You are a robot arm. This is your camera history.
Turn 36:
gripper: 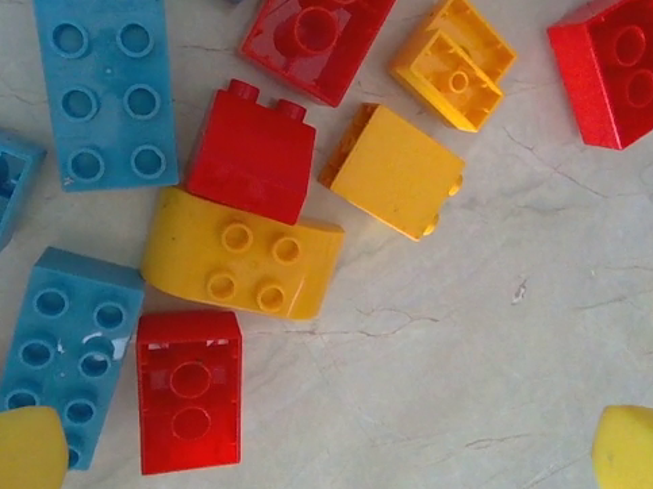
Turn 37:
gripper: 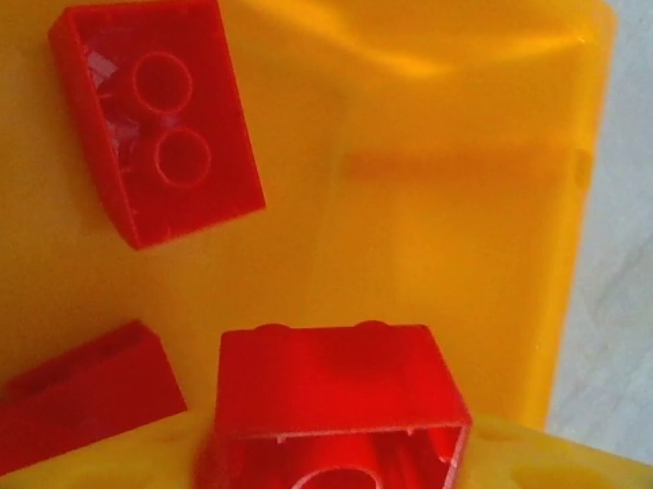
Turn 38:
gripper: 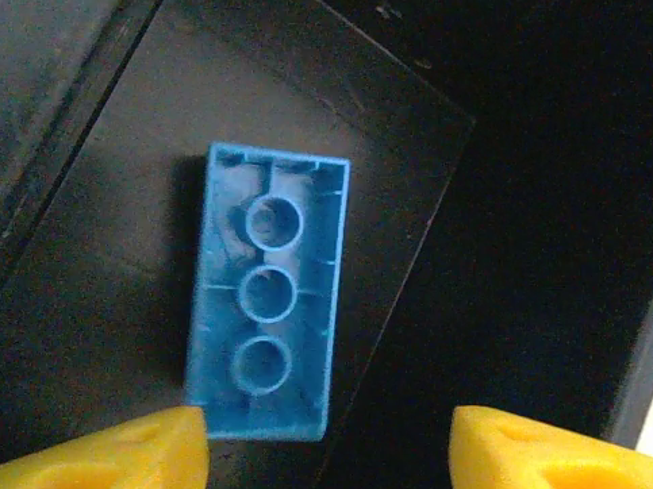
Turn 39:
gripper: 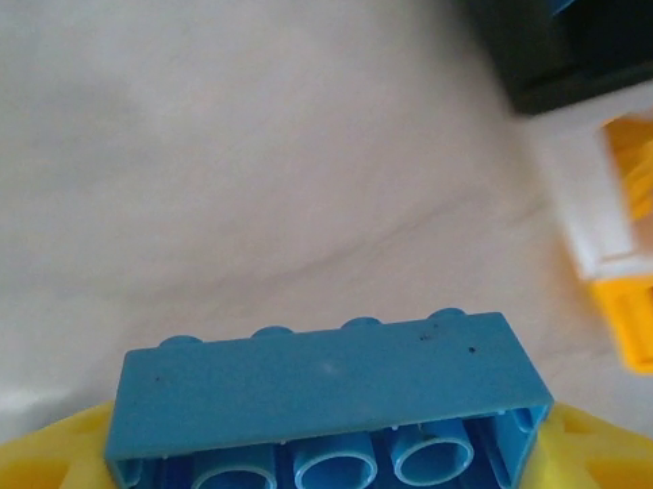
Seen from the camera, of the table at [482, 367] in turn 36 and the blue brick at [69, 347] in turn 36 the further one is the table.
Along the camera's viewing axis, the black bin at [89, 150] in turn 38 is 12.7 centimeters out.
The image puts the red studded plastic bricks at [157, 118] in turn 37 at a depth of 11.2 centimeters.
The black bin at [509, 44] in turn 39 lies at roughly 19.5 centimeters from the camera.
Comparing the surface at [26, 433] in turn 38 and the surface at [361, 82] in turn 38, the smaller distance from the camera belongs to the surface at [26, 433] in turn 38.
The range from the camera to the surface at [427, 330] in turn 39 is 8.4 centimeters.
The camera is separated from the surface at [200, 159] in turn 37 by 11.9 centimeters.
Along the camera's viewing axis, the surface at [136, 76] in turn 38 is 13.0 centimeters out.
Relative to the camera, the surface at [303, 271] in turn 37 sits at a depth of 16.2 centimeters.
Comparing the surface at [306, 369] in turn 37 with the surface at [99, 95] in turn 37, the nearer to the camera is the surface at [306, 369] in turn 37.
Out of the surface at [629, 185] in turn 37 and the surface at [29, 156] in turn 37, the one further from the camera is the surface at [629, 185] in turn 37.
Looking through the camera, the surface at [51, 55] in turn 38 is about 7.4 centimeters away.
